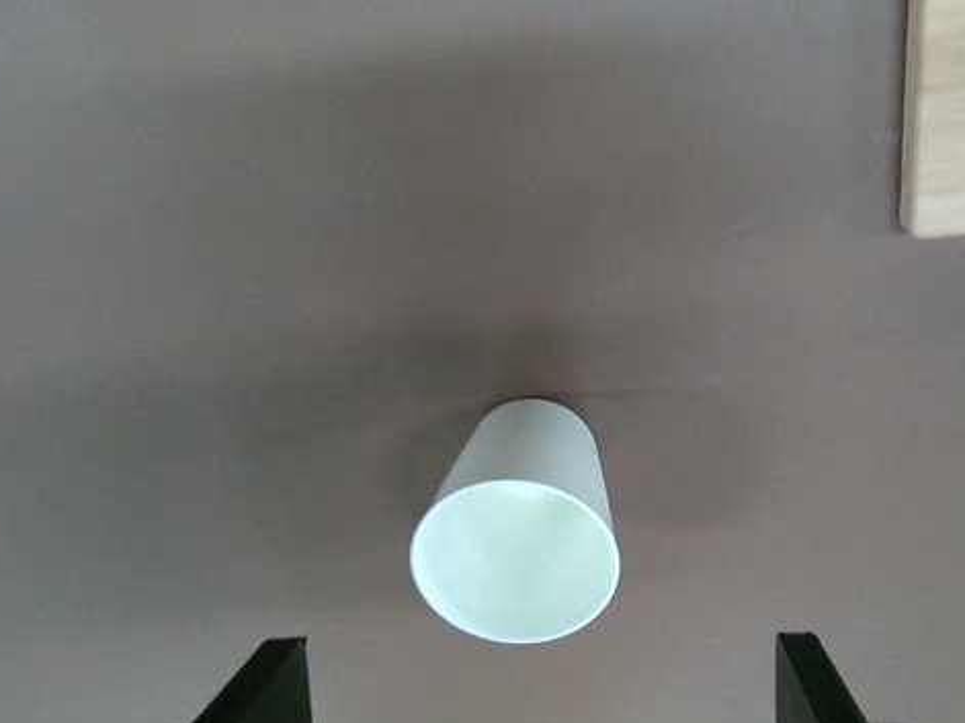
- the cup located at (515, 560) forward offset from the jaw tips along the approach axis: 16 cm
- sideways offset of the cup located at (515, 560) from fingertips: 2 cm to the left
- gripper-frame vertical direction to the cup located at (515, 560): down
